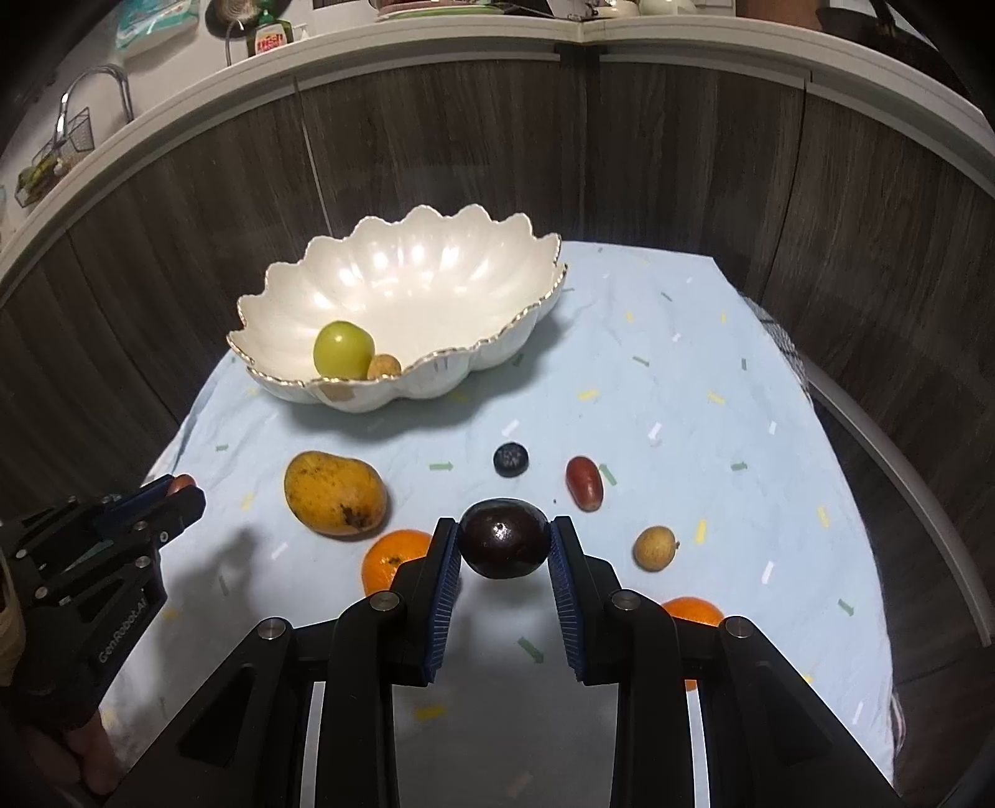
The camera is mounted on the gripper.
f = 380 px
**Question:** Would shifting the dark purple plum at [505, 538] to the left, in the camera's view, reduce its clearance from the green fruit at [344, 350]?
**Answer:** yes

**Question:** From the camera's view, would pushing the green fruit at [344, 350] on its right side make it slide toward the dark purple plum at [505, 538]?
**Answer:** no

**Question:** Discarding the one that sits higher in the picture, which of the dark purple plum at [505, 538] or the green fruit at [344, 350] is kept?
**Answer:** the dark purple plum

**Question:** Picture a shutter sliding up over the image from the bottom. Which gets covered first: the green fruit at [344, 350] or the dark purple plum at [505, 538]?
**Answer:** the dark purple plum

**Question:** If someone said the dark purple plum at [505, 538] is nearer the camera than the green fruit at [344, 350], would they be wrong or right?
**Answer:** right

